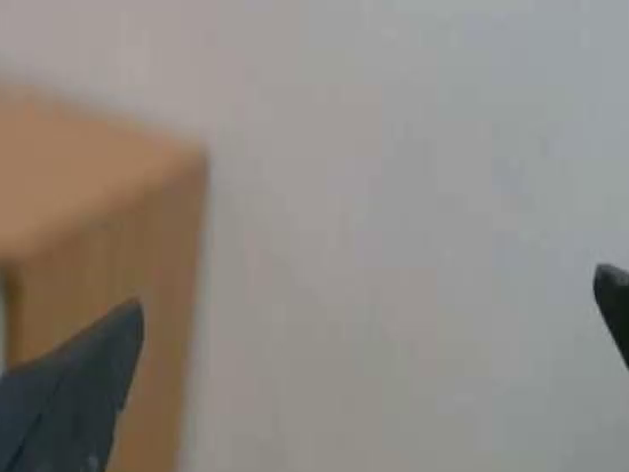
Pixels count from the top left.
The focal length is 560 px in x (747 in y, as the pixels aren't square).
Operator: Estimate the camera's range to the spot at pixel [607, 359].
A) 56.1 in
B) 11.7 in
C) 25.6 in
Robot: C
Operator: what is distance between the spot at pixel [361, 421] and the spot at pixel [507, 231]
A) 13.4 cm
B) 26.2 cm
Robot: B
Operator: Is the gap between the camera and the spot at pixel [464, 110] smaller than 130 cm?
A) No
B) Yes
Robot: B
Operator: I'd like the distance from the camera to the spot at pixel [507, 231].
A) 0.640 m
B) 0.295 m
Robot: A
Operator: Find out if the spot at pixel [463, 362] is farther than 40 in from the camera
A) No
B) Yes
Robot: A
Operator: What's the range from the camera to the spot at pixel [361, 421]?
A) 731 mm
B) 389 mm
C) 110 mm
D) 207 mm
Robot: A
